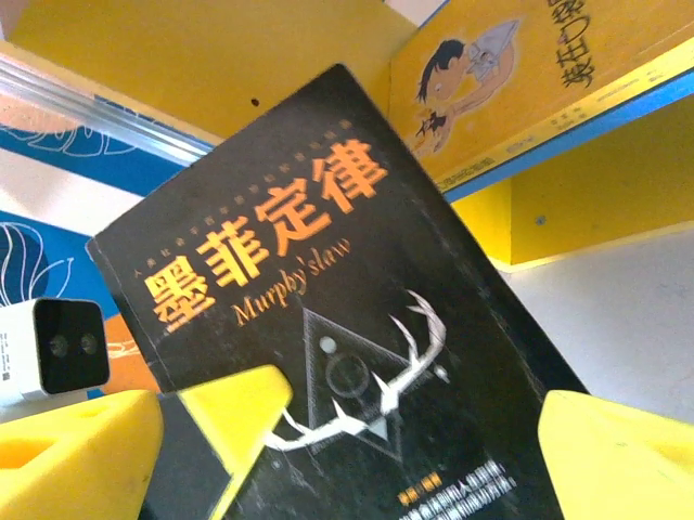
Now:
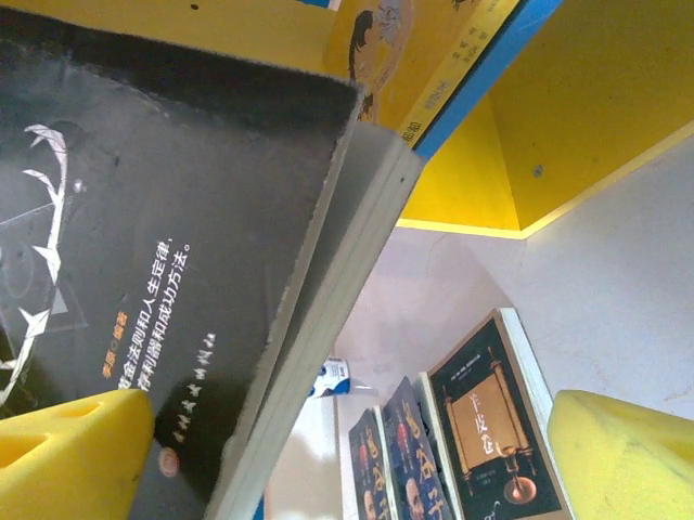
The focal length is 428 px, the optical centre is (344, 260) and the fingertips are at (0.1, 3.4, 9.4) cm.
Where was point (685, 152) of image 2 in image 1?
[668, 244]
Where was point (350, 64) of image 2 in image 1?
[423, 79]
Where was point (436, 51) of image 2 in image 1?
[534, 110]
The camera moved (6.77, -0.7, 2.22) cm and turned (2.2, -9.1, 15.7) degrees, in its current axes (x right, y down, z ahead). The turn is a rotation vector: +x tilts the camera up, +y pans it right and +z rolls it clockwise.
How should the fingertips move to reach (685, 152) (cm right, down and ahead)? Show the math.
In image 1: (668, 244)
Lens distortion: small
Corrected for the turn = (668, 244) rotated by (-2.2, 9.1, -15.7) degrees = (770, 149)
Parallax in x = 770 − 685 = 85 px
Pixels from centre = 770 − 344 = 426 px
Depth = (focal length × move right − pixels from centre × move ahead) ÷ parallax = (428 × 6.77 − 426 × 2.22) ÷ 85 = (2897.56 − 945.72) ÷ 85 = 1951.84 ÷ 85 = 23.0 cm
Right of the camera ≈ 18.6 cm
Down from the camera ≈ -5.9 cm
From the fingertips = (right, down, depth) − fingertips = (18.6, -5.9, 23.0) − (0.1, 3.4, 9.4) = (18.5, -9.3, 13.6) cm
Between the fingers? no
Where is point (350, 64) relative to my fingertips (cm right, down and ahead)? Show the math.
In image 1: (423, 79)
Lens distortion: small
Corrected for the turn = (423, 79) rotated by (-2.2, 9.1, -15.7) degrees = (441, 68)
Parallax in x = 441 − 350 = 91 px
Pixels from centre = 441 − 344 = 97 px
Depth = (focal length × move right − pixels from centre × move ahead) ÷ parallax = (428 × 6.77 − 97 × 2.22) ÷ 91 = (2897.56 − 215.34) ÷ 91 = 2682.22 ÷ 91 = 29.5 cm
Right of the camera = (x − centre x) × depth ÷ focal length = (350 − 344) × 29.5 ÷ 428 = 0.4 cm
Down from the camera = (y − centre y) × depth ÷ focal length = (64 − 260) × 29.5 ÷ 428 = -13.5 cm
From the fingertips = (right, down, depth) − fingertips = (0.4, -13.5, 29.5) − (0.1, 3.4, 9.4) = (0.3, -16.9, 20.1) cm
Between the fingers? no
